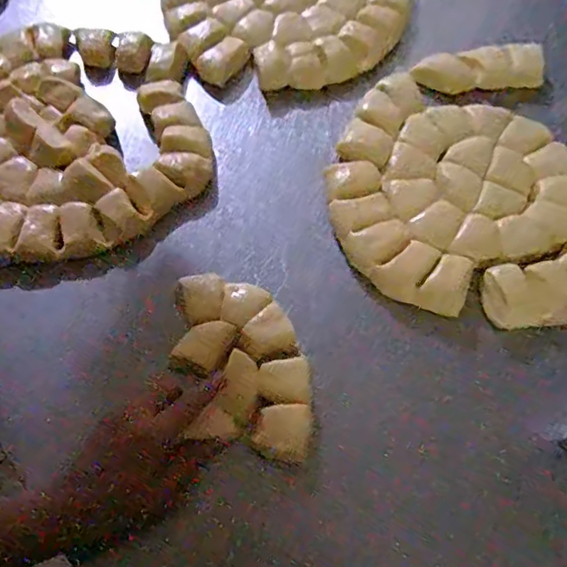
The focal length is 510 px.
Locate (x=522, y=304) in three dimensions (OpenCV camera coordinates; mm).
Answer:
(190, 20, 452)

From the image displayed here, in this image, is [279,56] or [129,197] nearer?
[129,197]

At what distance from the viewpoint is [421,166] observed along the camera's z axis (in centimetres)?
52.0

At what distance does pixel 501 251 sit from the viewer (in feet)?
1.570

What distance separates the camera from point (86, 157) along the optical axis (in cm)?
48.1

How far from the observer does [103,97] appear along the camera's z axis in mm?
561

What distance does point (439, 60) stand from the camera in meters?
0.578

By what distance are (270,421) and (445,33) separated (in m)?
0.482

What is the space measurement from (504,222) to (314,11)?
0.317 meters

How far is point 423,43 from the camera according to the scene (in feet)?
2.025

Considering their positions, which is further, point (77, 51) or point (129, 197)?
point (77, 51)

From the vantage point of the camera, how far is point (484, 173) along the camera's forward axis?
0.520 m

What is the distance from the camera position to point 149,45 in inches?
22.76

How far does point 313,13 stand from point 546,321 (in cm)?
40.7

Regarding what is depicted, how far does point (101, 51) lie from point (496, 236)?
0.456 meters

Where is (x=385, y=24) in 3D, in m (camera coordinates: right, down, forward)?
(0.102, -0.272, 0.603)

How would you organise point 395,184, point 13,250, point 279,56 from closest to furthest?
1. point 13,250
2. point 395,184
3. point 279,56

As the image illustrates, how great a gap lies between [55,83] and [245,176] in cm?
21.8

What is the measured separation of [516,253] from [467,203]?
62 mm

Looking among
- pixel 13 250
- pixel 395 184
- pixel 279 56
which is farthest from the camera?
pixel 279 56

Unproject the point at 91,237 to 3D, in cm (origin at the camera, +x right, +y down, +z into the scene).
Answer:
(-17.8, -4.3, 46.1)

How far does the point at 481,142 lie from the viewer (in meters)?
0.534

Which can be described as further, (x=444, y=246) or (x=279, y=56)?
(x=279, y=56)
